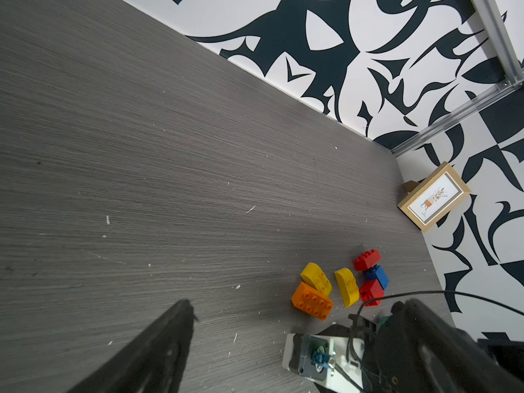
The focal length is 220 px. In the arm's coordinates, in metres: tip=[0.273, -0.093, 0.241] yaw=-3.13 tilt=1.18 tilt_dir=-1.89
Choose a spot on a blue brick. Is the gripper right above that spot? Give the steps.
Blue brick: pixel (379, 276)
Going straight down, the gripper lands at: (168, 335)
Error right in the image: about 0.378 m
Error up in the image: about 0.107 m
Image right, in the arm's axes = (cos(yaw), sin(yaw)) = (cos(-3.13), sin(-3.13)) = (-1.000, -0.012)
Image up, in the arm's axes = (-sin(yaw), cos(yaw)) = (0.012, -1.000)
Move = error right * image right + error up * image up = 0.378 * (-1.000, -0.012) + 0.107 * (0.012, -1.000) = (-0.377, -0.112) m
New position = tip + move = (0.273, -0.093) + (-0.377, -0.112) = (-0.104, -0.205) m
Distance to move = sqrt((-0.377)^2 + (-0.112)^2) = 0.393 m
Lined up (within 0.02 m)? 0.393 >= 0.02, so no
